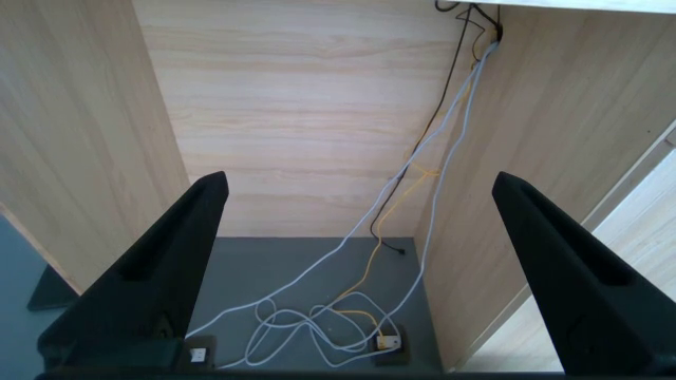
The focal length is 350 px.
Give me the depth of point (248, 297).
108.9 centimeters or so.
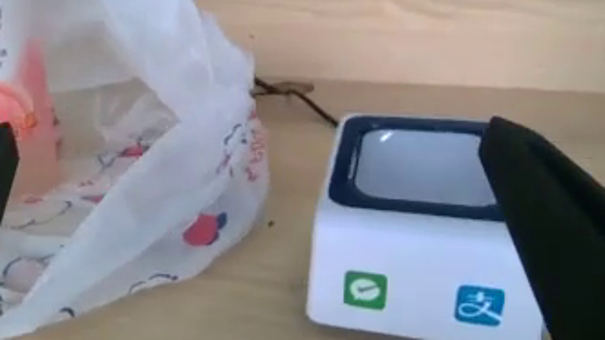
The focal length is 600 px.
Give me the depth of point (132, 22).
47.1 centimeters or so.
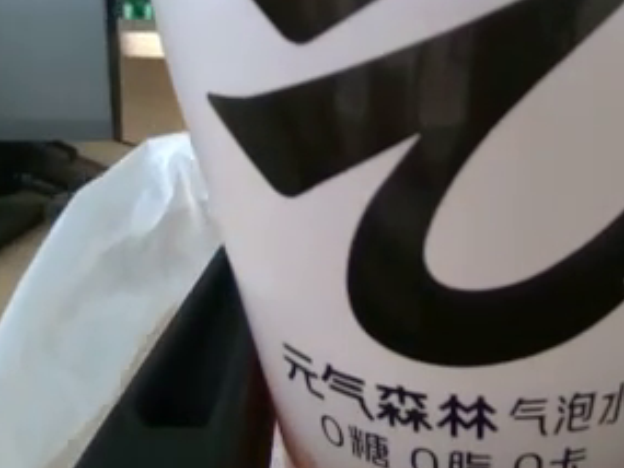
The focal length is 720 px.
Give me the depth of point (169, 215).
41.8 centimeters or so.
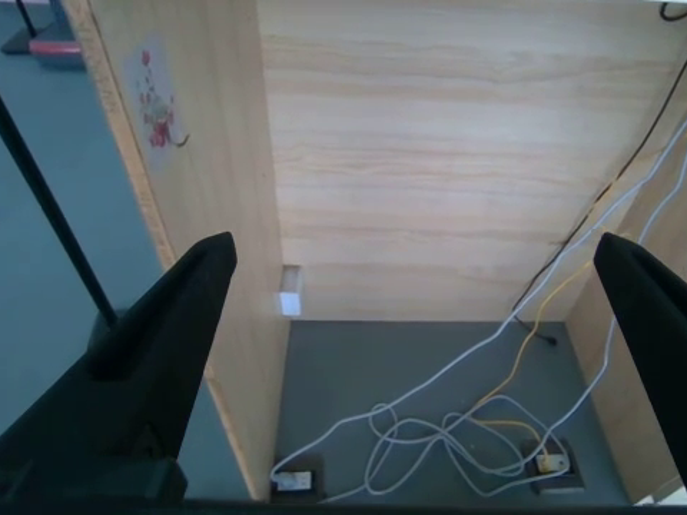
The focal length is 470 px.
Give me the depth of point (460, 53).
74.5 centimeters or so.
